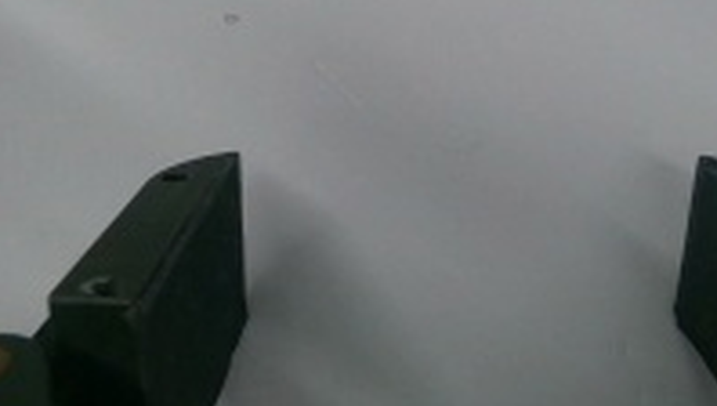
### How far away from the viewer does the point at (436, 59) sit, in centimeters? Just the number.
12.2

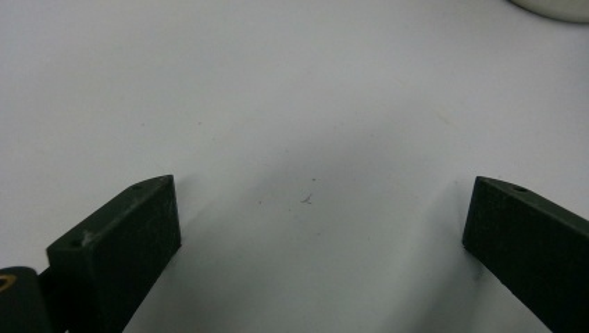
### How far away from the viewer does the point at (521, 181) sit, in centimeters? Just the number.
10.9

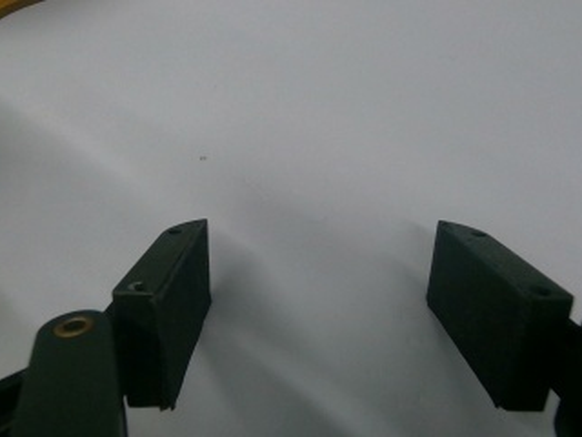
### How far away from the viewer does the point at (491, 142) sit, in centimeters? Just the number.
13.3

